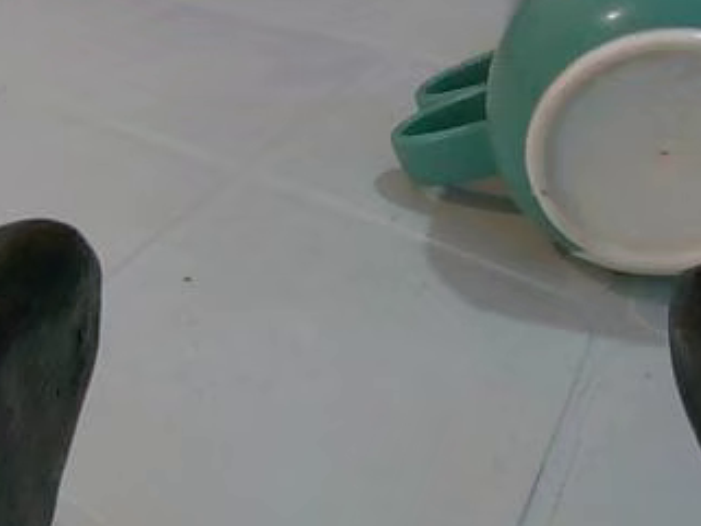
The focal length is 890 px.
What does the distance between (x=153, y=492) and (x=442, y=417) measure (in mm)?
60

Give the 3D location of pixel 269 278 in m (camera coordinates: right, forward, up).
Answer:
(-0.021, 0.220, -0.004)

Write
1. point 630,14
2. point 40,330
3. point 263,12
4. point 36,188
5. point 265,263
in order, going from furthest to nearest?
point 263,12 > point 36,188 > point 265,263 > point 630,14 > point 40,330

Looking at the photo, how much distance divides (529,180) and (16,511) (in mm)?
145

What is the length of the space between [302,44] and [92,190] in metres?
0.13

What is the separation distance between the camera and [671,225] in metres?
0.19

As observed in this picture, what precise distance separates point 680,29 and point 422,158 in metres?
0.08

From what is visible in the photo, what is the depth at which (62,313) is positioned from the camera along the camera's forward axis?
0.09 metres

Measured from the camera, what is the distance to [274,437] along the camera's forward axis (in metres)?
0.18

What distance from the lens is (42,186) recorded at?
257 mm

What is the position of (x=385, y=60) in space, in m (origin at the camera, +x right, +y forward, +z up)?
(0.013, 0.334, 0.078)

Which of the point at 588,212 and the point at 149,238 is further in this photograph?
the point at 149,238

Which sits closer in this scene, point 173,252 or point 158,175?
point 173,252

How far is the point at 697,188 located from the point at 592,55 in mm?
38

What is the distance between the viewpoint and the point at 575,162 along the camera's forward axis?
0.624 feet

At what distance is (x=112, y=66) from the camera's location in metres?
0.33

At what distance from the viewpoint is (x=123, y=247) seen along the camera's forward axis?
232 millimetres

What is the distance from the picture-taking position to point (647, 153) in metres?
0.18

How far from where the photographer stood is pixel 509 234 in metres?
0.24

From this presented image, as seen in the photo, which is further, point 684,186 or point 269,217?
point 269,217

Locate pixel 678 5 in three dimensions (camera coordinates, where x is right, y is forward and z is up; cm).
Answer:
(6.5, 17.2, 5.1)

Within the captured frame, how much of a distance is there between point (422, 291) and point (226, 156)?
9.0 centimetres

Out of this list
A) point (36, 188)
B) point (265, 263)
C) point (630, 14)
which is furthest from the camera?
point (36, 188)
